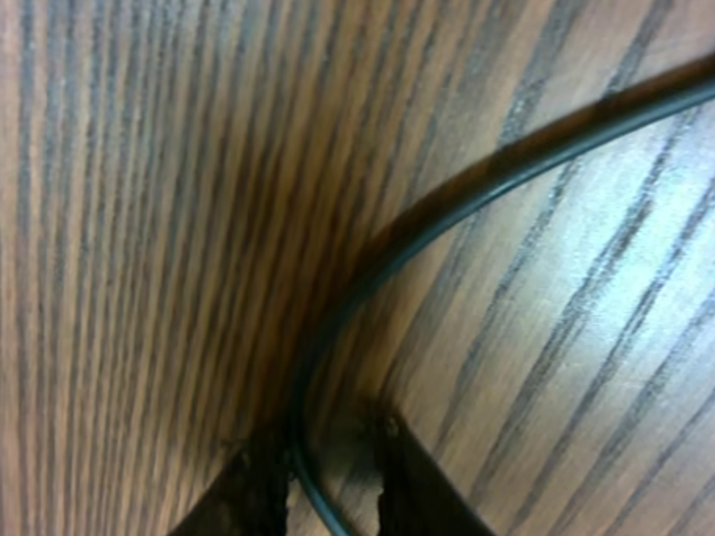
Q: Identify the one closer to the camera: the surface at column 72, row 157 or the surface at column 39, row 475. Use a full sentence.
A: The surface at column 72, row 157 and the surface at column 39, row 475 differ in depth, and the closer of them is the surface at column 72, row 157.
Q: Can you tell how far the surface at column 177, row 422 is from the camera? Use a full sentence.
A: Measured from the camera, the surface at column 177, row 422 is 9.5 centimeters away.
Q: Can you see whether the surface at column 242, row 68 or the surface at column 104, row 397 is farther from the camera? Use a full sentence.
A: Of the pair the surface at column 242, row 68 and the surface at column 104, row 397, the one farther out is the surface at column 104, row 397.
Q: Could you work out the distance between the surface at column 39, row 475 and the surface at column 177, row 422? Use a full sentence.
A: distance from the surface at column 39, row 475 to the surface at column 177, row 422 is roughly 3.5 centimeters
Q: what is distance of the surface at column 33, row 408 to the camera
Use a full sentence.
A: Relative to the camera, the surface at column 33, row 408 sits at a depth of 9.4 centimeters.
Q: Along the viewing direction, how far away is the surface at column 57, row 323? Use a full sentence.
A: The estimated depth of the surface at column 57, row 323 from the camera is 8.7 centimeters.
